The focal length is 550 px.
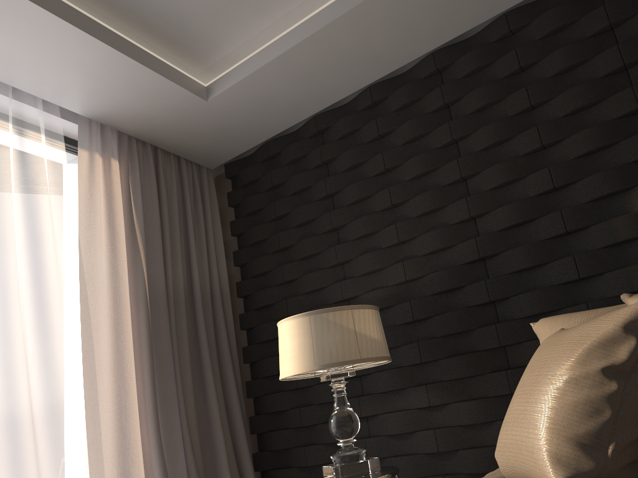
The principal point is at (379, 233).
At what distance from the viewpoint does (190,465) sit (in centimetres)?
271

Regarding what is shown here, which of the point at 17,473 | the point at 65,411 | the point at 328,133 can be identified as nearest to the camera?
the point at 17,473

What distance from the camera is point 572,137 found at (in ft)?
7.63

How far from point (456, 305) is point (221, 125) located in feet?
5.54

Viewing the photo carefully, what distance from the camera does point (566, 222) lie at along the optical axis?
2278 millimetres

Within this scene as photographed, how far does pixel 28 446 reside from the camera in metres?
2.16

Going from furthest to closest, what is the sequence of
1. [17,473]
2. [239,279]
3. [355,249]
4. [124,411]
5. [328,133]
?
[239,279] → [328,133] → [355,249] → [124,411] → [17,473]

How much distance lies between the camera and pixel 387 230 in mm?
2793

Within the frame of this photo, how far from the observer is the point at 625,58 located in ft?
7.34

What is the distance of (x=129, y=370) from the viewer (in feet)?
8.51

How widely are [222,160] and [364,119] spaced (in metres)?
1.10

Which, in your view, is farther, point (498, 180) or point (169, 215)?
point (169, 215)

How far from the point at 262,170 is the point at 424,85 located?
119 centimetres

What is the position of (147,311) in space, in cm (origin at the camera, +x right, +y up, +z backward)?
(-116, -39, -275)

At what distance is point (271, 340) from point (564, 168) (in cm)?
188

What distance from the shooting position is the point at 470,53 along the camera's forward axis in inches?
104

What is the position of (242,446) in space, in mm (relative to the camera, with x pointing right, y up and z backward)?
(-756, -1179, -3030)

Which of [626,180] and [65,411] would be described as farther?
[65,411]

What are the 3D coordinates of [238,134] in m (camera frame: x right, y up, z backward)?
(-0.84, 0.59, -3.27)

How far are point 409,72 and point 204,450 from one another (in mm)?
2282

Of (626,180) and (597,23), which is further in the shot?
(597,23)

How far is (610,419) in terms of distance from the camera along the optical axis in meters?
1.08

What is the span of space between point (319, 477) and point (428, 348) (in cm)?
95
